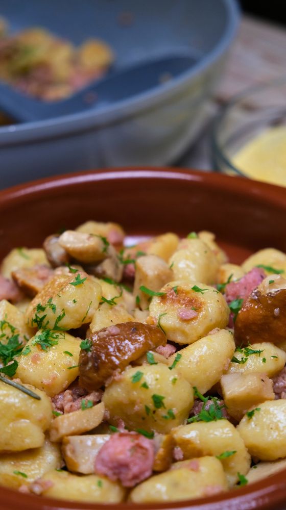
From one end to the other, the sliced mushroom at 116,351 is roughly 2.9 cm.
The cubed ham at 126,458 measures 1.9 cm across.
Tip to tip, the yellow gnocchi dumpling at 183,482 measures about 2.9 cm.
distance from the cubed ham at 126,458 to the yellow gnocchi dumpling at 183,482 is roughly 1.8 cm
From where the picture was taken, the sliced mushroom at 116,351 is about 28.5 cm away.
